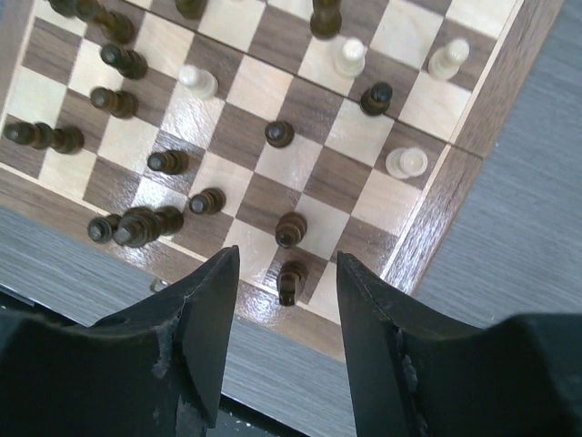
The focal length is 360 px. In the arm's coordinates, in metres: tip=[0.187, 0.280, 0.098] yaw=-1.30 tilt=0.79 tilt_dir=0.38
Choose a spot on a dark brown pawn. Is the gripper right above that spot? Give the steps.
Dark brown pawn: at (292, 227)
Going straight down, the gripper lands at: (292, 250)
Gap right in the image ≈ 0.000 m
Gap up in the image ≈ 0.011 m
Image right, in the arm's axes = (cos(yaw), sin(yaw)) = (cos(-1.30), sin(-1.30)) = (0.267, -0.964)
Image up, in the arm's axes = (-sin(yaw), cos(yaw)) = (0.964, 0.267)
Move = gap right * image right + gap up * image up = 0.000 * (0.267, -0.964) + 0.011 * (0.964, 0.267) = (0.011, 0.003) m
New position = tip + move = (0.187, 0.280) + (0.011, 0.003) = (0.198, 0.283) m
Distance to move = sqrt(0.011^2 + 0.003^2) = 0.011 m
Lined up (within 0.02 m)? 0.011 < 0.02, so yes
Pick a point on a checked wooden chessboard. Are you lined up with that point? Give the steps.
Checked wooden chessboard: at (275, 73)
Going straight down, the gripper lands at: (292, 250)
Gap right in the image ≈ -0.012 m
Gap up in the image ≈ 0.094 m
Image right, in the arm's axes = (cos(yaw), sin(yaw)) = (cos(-1.30), sin(-1.30)) = (0.267, -0.964)
Image up, in the arm's axes = (-sin(yaw), cos(yaw)) = (0.964, 0.267)
Move = gap right * image right + gap up * image up = -0.012 * (0.267, -0.964) + 0.094 * (0.964, 0.267) = (0.087, 0.037) m
New position = tip + move = (0.187, 0.280) + (0.087, 0.037) = (0.274, 0.317) m
Distance to move = sqrt(0.087^2 + 0.037^2) = 0.095 m
Lined up (within 0.02 m)? 0.095 >= 0.02, so no
